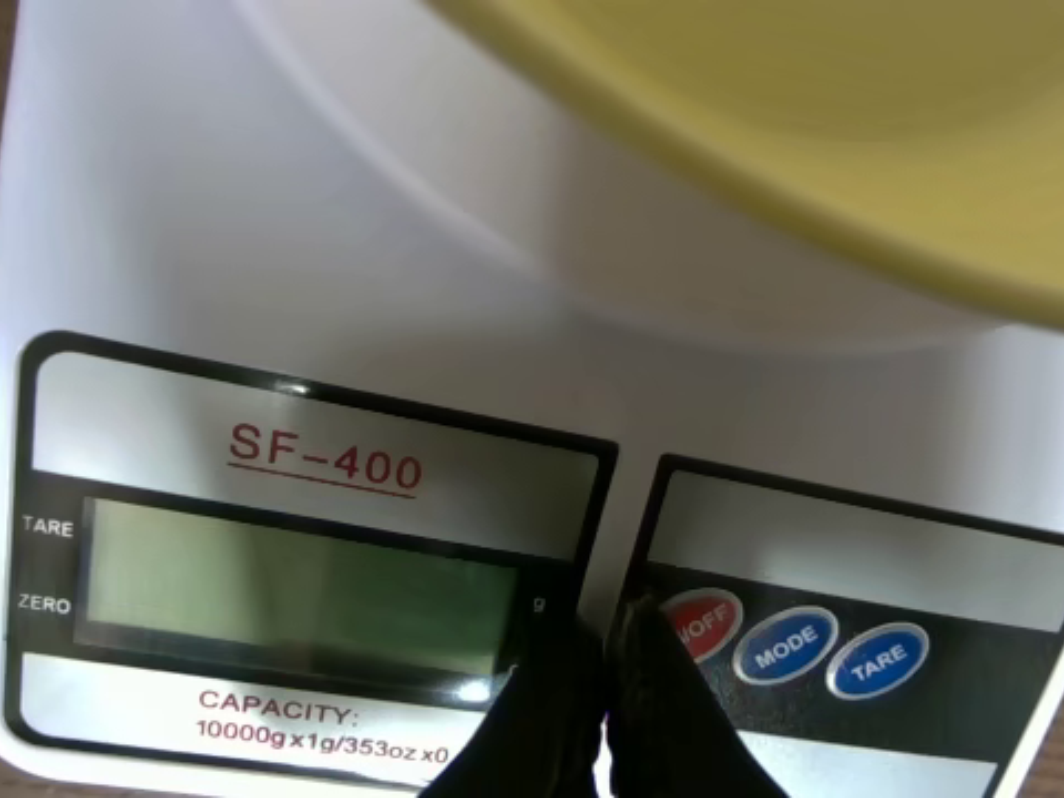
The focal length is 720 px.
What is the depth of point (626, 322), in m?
0.084
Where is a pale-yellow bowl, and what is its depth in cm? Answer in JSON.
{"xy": [938, 120], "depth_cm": 8.5}
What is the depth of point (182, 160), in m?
0.076
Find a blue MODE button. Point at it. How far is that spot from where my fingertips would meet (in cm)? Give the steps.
Where the fingertips would meet: pixel (602, 653), depth ≈ 9.5 cm
Blue MODE button: pixel (790, 641), depth ≈ 9.9 cm
Forward = object depth - fingertip depth = 9.9 - 9.5 = 0.4 cm
Right of the fingertips ≈ 2.6 cm
Down from the fingertips ≈ 0.0 cm
Distance = √(forward² + right² + down²) = √(0.4² + 2.6² + 0.0²) = 2.6 cm
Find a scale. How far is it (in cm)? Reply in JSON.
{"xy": [346, 457], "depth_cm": 8.5}
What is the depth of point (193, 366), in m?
0.081
